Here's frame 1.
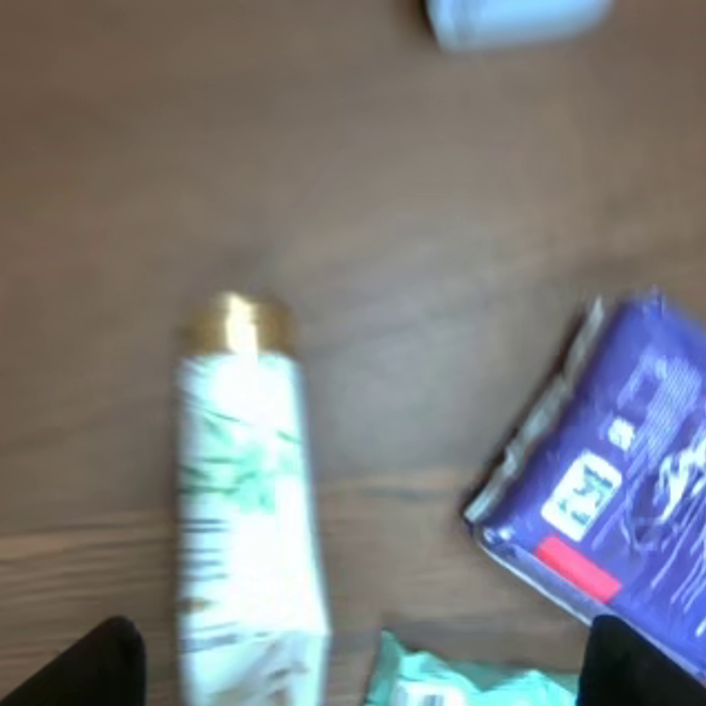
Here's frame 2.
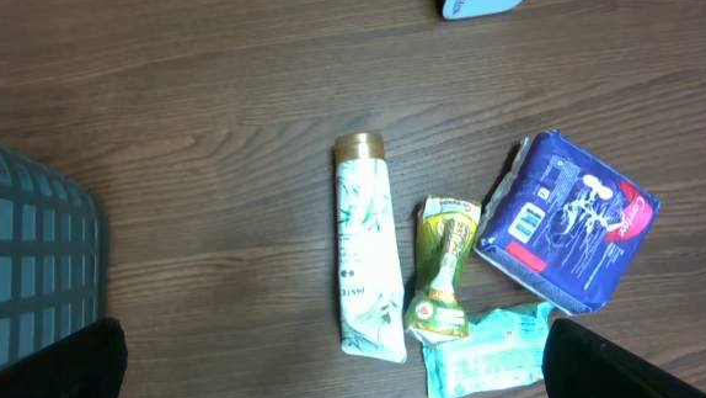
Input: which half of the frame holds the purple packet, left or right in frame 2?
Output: right
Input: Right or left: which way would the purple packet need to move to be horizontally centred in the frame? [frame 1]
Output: left
